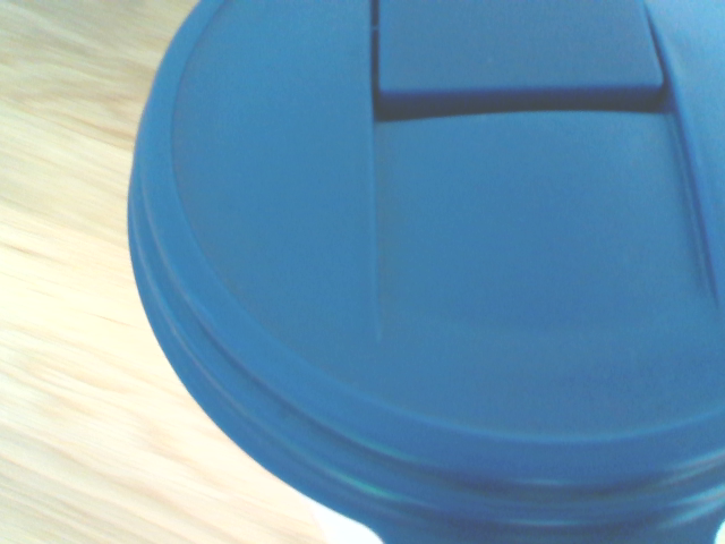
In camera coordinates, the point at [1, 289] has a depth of 33.0 centimeters.
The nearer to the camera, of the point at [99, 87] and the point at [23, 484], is the point at [23, 484].
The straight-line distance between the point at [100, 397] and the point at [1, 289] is 7.1 centimeters.
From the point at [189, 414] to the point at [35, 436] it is 6.9 centimeters.
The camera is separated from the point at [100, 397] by 32.1 centimeters.
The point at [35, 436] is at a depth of 31.5 centimeters.
